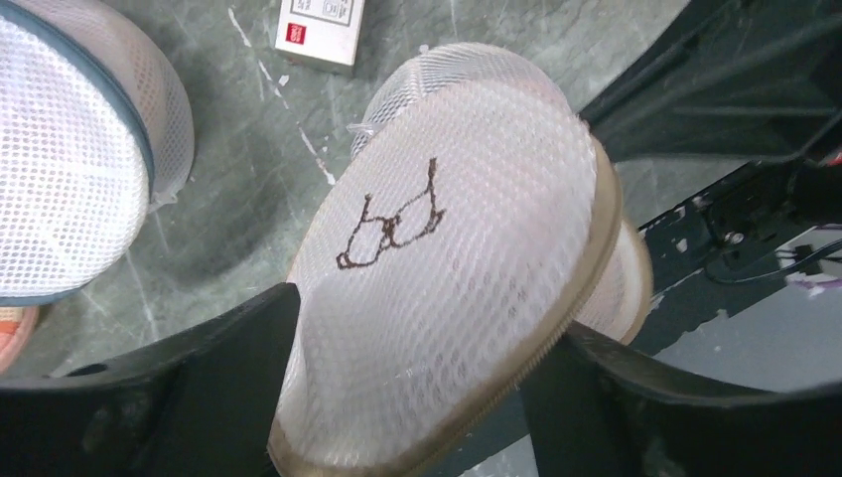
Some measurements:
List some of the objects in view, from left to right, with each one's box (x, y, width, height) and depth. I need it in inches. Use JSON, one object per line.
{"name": "white mesh laundry bag", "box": [0, 0, 194, 306], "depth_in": 8.3}
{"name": "white small box", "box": [275, 0, 89, 75], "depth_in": 11.7}

